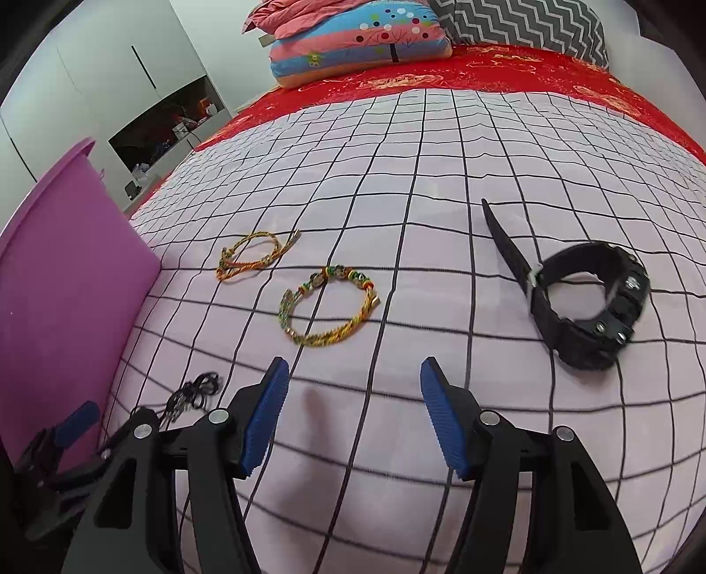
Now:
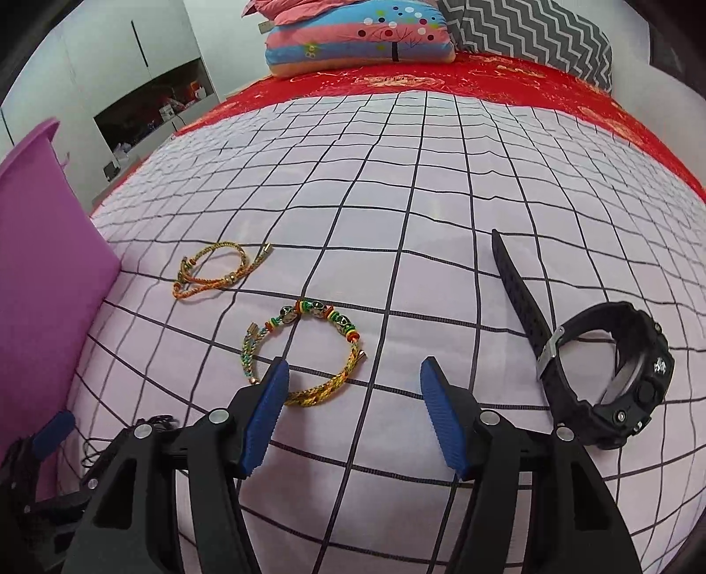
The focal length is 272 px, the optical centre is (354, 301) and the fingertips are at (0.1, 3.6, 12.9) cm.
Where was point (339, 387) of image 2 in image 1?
[357, 323]
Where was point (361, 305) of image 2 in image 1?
[375, 266]
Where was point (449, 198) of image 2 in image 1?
[446, 180]
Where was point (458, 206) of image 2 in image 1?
[454, 186]
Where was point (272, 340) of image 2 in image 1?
[304, 301]
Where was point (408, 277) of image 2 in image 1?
[413, 242]
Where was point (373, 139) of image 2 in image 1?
[380, 137]
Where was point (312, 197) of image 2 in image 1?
[330, 190]
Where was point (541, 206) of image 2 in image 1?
[529, 178]
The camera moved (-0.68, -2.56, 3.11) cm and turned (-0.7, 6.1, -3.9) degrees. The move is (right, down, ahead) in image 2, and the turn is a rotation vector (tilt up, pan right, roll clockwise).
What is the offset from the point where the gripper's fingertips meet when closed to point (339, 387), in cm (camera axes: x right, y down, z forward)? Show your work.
Match in image 1: (357, 323)
Lens distortion: small
Corrected for the turn = (357, 323) rotated by (0.7, -6.1, 3.9) degrees = (327, 319)
Disparity in y = 319 - 387 = -68 px
Pixels from centre = 319 - 301 = 18 px
Depth = (focal length * move down - pixels from centre * move ahead) / disparity = (272 * (-2.56) - 18 * 3.11) / (-68) = (-696.32 - 55.98) / (-68) = -752.3 / (-68) = 11.1 cm
Right of the camera = (x - centre x) * depth / focal length = (339 - 354) * 11.1 / 272 = -0.6 cm
Down from the camera = (y - centre y) * depth / focal length = (387 - 301) * 11.1 / 272 = 3.5 cm
Offset = (right, down, depth) - fingertips = (-0.6, 3.5, 11.1) - (0.1, 3.6, 12.9) = (-0.7, -0.1, -1.8) cm
Between the fingers? yes
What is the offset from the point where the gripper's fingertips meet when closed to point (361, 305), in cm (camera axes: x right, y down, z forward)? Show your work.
Match in image 1: (375, 266)
Lens distortion: small
Corrected for the turn = (375, 266) rotated by (0.7, -6.1, 3.9) degrees = (348, 263)
Disparity in y = 263 - 305 = -42 px
Pixels from centre = 263 - 301 = -38 px
Depth = (focal length * move down - pixels from centre * move ahead) / disparity = (272 * (-2.56) - (-38) * 3.11) / (-42) = (-696.32 - (-118.18)) / (-42) = -578.14 / (-42) = 13.8 cm
Right of the camera = (x - centre x) * depth / focal length = (361 - 354) * 13.8 / 272 = 0.4 cm
Down from the camera = (y - centre y) * depth / focal length = (305 - 301) * 13.8 / 272 = 0.2 cm
Offset = (right, down, depth) - fingertips = (0.4, 0.2, 13.8) - (0.1, 3.6, 12.9) = (0.3, -3.4, 0.9) cm
Between the fingers? no
